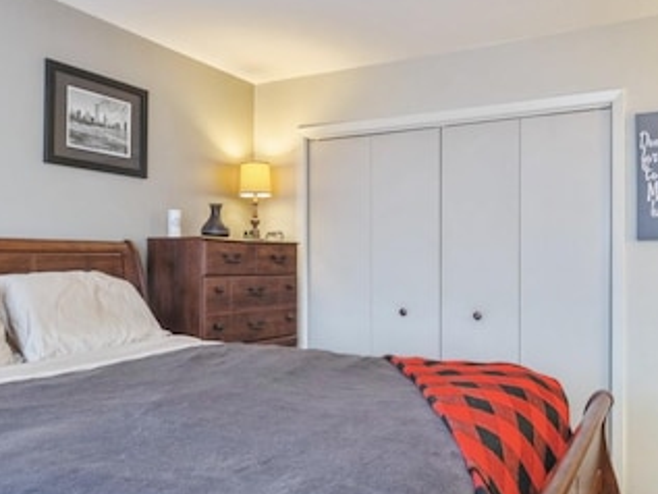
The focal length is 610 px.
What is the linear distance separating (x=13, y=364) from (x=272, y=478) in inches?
59.5

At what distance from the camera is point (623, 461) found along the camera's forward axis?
2.95 meters

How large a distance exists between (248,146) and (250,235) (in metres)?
0.62

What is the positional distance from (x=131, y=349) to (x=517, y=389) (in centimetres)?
152

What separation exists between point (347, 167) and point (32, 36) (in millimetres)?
1821

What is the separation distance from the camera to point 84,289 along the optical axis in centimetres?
258

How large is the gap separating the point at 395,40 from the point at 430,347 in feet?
5.72

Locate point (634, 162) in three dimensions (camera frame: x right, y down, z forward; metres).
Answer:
(1.52, -0.41, 2.98)

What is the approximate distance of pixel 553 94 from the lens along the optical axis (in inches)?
127

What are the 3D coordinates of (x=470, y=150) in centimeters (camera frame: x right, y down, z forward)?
(80, -54, 344)

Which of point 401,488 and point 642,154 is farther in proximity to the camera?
point 642,154

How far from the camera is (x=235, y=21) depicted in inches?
123

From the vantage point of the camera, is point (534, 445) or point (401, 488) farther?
point (534, 445)

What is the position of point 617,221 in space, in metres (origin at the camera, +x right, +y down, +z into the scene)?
(1.44, -0.13, 2.98)

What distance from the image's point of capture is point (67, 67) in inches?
117

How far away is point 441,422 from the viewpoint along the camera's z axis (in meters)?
1.39

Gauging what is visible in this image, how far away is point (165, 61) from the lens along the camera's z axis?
3500 millimetres

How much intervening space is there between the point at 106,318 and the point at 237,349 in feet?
1.89

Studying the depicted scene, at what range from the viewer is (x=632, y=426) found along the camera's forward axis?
2.95m

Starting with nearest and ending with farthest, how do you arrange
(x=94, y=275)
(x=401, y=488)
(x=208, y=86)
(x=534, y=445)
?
(x=401, y=488) < (x=534, y=445) < (x=94, y=275) < (x=208, y=86)

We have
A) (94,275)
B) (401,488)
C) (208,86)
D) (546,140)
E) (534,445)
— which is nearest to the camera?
(401,488)

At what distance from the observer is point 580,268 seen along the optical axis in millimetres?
3107

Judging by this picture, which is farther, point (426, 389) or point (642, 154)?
point (642, 154)
